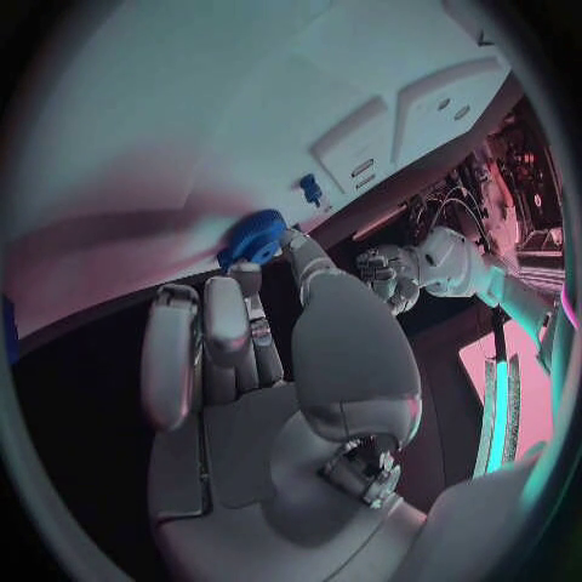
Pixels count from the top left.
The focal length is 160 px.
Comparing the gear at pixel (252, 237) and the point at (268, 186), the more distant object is the gear at pixel (252, 237).
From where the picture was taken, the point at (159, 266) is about 111 millimeters away.
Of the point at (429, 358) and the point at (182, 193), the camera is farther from the point at (429, 358).
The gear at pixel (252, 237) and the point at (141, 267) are 93 millimeters apart.
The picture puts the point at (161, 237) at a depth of 86 millimeters.
